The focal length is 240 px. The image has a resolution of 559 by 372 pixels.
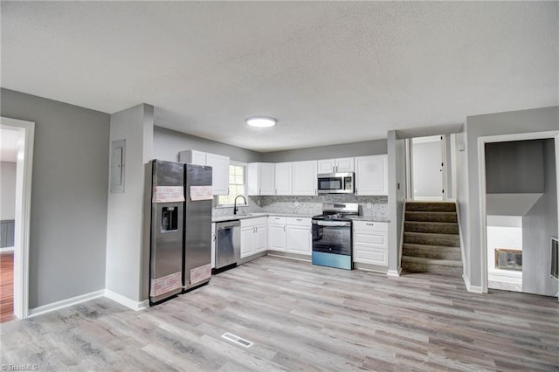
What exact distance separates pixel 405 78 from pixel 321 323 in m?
2.63

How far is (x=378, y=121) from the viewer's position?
3.74 meters

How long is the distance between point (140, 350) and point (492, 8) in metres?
3.62

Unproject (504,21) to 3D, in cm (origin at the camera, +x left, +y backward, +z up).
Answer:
(-145, -157, 106)

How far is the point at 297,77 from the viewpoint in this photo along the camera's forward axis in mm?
2311

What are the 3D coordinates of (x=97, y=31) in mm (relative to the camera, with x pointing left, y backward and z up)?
(1236, -1653, 1052)

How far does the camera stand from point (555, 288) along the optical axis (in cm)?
381

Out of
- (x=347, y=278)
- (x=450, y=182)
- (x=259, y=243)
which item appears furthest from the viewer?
(x=450, y=182)

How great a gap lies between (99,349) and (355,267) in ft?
12.8

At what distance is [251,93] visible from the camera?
106 inches

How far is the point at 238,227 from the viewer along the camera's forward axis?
4.71 m

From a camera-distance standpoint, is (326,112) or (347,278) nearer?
(326,112)

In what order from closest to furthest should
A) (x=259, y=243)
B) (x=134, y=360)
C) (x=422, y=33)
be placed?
1. (x=422, y=33)
2. (x=134, y=360)
3. (x=259, y=243)

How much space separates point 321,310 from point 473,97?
3.04m

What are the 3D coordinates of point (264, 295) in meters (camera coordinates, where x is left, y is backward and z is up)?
(0.21, -3.35, -1.51)

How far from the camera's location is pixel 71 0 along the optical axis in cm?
139

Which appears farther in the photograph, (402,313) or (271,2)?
(402,313)

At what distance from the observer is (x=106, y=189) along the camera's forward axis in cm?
338

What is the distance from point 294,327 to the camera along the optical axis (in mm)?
2531

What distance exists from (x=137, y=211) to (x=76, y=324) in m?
1.29

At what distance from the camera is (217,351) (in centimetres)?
215

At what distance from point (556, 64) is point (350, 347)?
9.94ft
